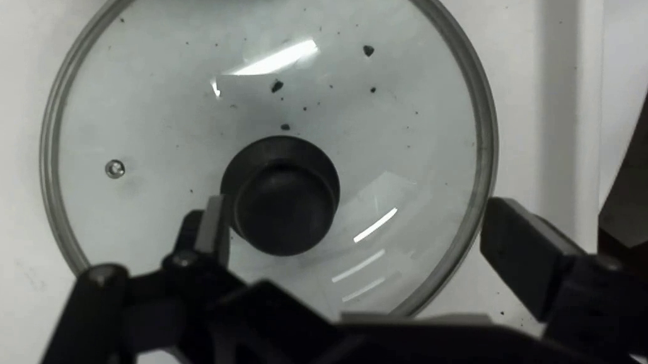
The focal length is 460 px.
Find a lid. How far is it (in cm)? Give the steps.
Location: (275, 38)
Endpoints: (56, 80), (495, 160)
Span in pixels = √((495 − 56)² + (160 − 80)²) = 446 px
Physical span ≈ 25.3 cm
Distance from the camera = focal length × physical span / span in pixels = 460 × 25.3 / 446 = 26.1 cm
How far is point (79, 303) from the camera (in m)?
0.10
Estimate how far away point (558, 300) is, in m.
0.10
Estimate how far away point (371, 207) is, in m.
0.28
